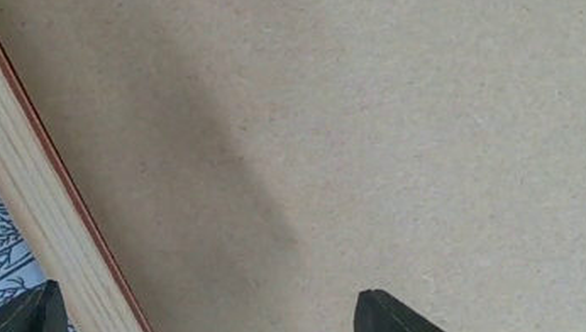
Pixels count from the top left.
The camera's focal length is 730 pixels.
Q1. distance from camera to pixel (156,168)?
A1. approx. 6.7 inches

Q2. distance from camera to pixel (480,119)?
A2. approx. 7.3 inches

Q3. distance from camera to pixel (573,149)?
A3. approx. 7.5 inches

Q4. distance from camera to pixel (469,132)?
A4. approx. 7.3 inches

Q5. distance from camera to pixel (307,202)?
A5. approx. 7.1 inches

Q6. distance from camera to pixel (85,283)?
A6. approx. 6.5 inches

